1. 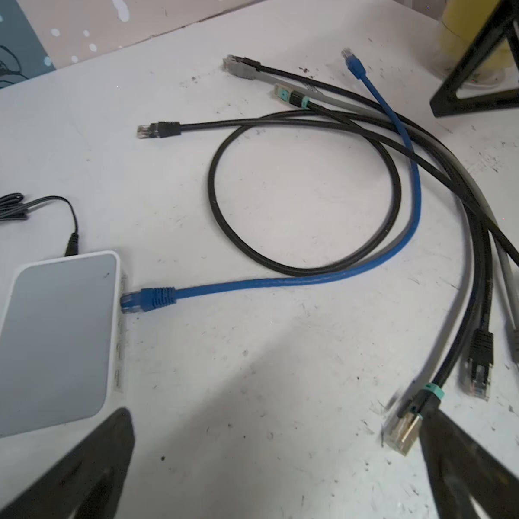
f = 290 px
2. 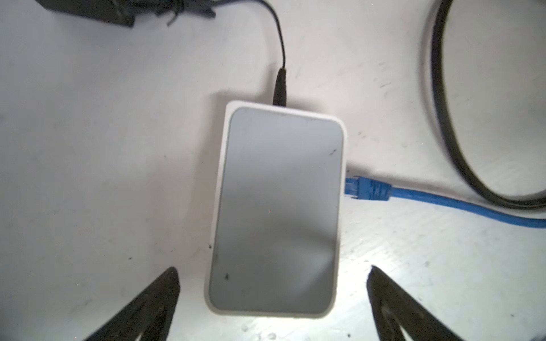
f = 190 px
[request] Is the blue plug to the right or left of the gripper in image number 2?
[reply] right
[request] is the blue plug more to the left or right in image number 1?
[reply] left
